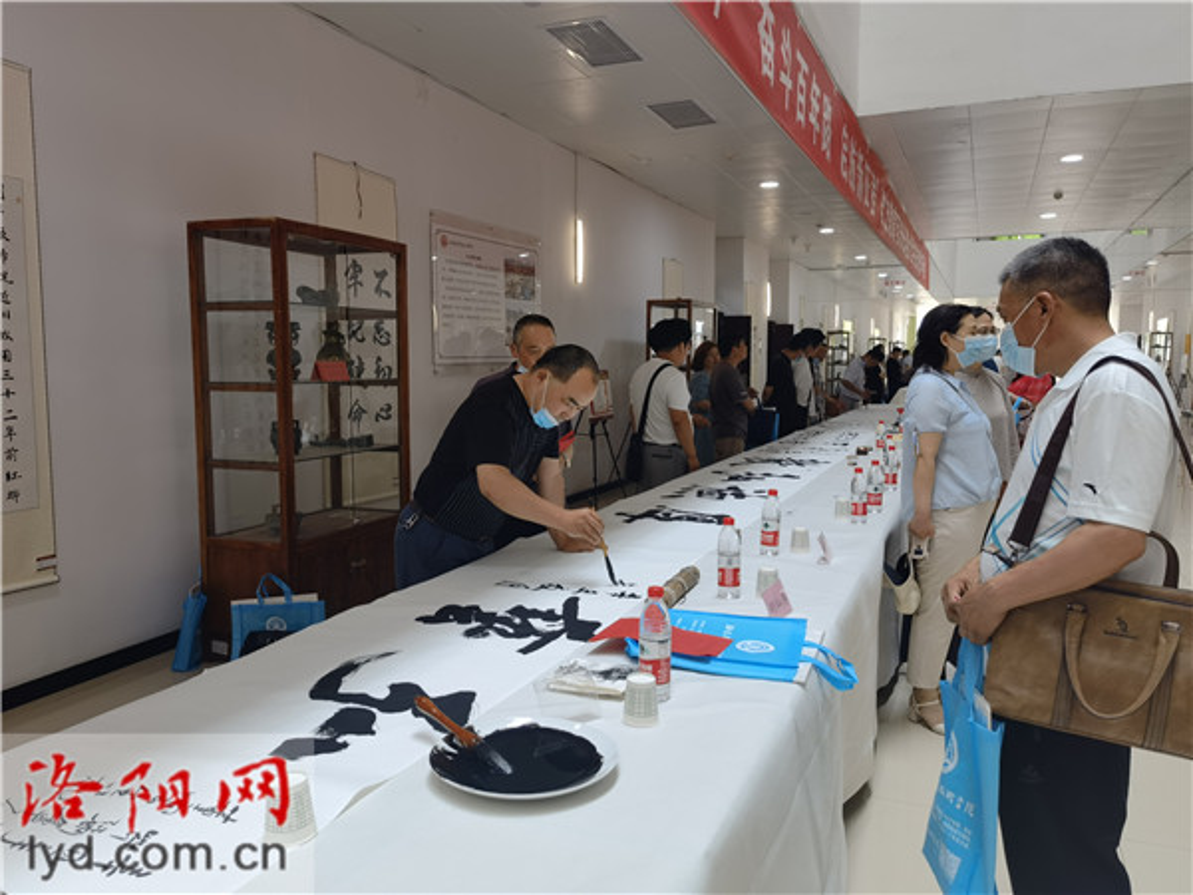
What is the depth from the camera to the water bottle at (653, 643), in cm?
188.1
